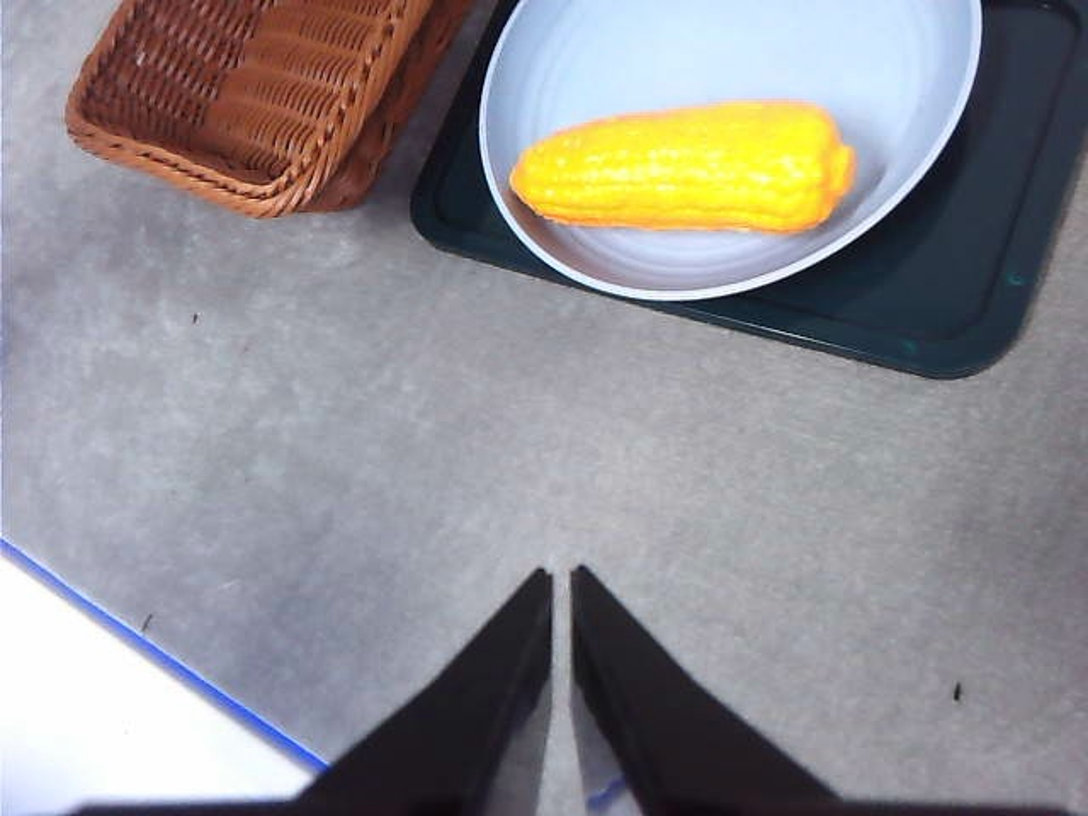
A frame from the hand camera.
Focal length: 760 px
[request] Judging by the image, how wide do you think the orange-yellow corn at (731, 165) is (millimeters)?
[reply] Maybe 43 millimeters.
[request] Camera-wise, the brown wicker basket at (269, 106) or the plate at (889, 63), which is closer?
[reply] The plate is in front.
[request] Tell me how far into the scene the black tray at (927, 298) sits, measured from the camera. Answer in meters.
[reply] It's roughly 0.280 meters from the lens.
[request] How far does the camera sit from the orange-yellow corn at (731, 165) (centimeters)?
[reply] 27.3 centimeters from the camera.
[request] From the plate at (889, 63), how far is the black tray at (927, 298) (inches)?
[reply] I'd say 3.9 inches.
